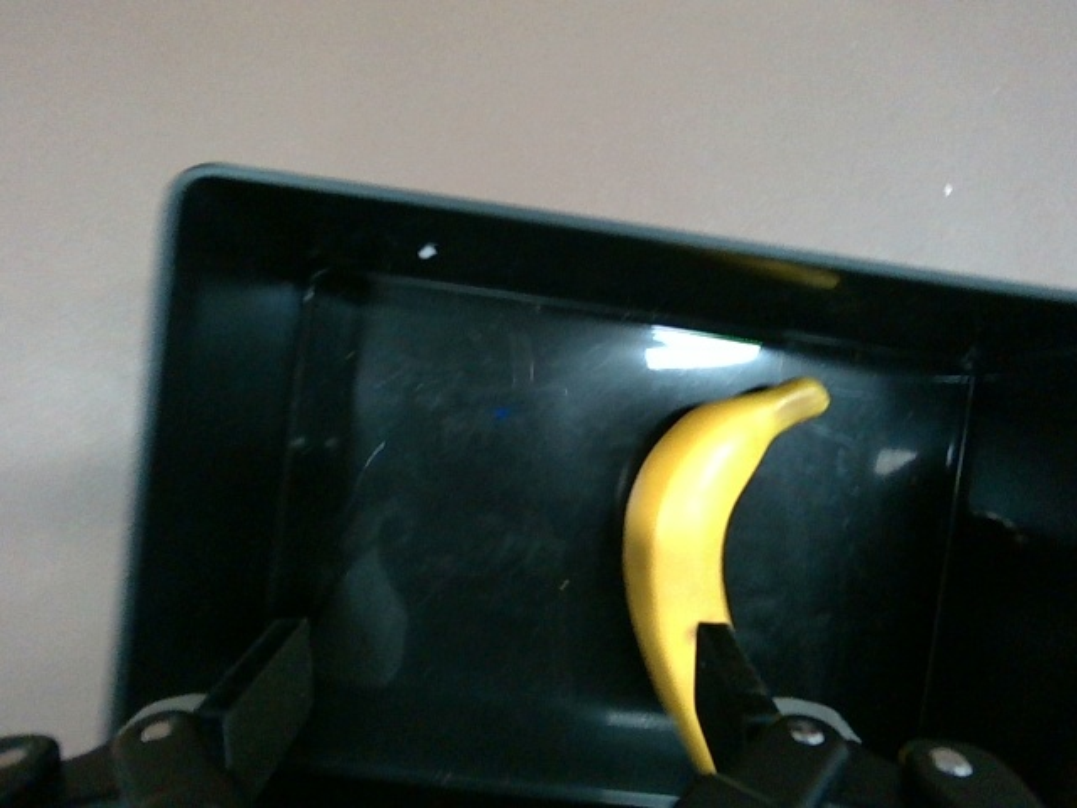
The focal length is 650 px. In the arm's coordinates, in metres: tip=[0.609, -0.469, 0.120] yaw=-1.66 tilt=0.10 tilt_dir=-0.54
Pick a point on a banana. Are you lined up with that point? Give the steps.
Banana: pixel (692, 539)
Going straight down, the gripper lands at: (509, 553)
Gap right in the image ≈ 0.071 m
Gap up in the image ≈ 0.011 m
Image right, in the arm's axes = (cos(yaw), sin(yaw)) = (cos(-1.66), sin(-1.66)) = (-0.089, -0.996)
Image up, in the arm's axes = (-sin(yaw), cos(yaw)) = (0.996, -0.089)
Move = gap right × image right + gap up × image up = 0.071 × (-0.089, -0.996) + 0.011 × (0.996, -0.089) = (0.005, -0.072) m
Target = tip + move = (0.609, -0.469) + (0.005, -0.072) = (0.614, -0.541) m
Distance to move = √(0.005² + (-0.072)²) = 0.072 m
Lined up (within 0.02 m)? 0.072 ≥ 0.02, so no
